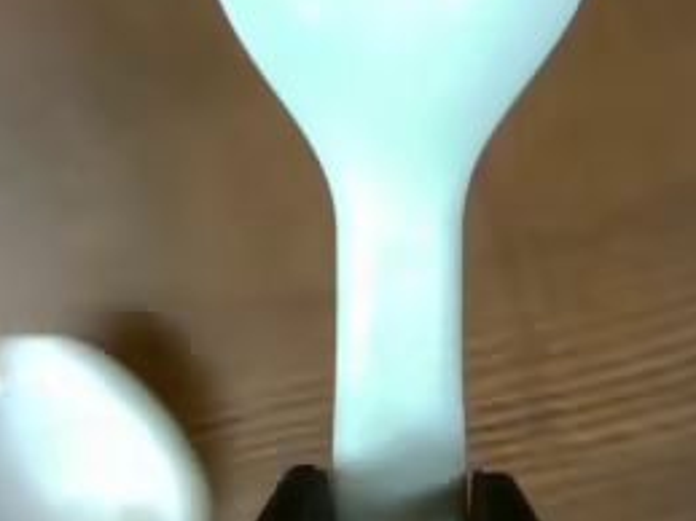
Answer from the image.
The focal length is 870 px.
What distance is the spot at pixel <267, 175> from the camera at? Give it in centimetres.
17.3
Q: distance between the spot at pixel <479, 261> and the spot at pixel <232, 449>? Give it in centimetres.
6.4
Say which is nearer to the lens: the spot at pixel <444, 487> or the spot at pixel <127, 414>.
spot at pixel <444, 487>
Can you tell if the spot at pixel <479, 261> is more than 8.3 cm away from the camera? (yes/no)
Yes
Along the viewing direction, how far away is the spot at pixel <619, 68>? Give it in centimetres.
16.0
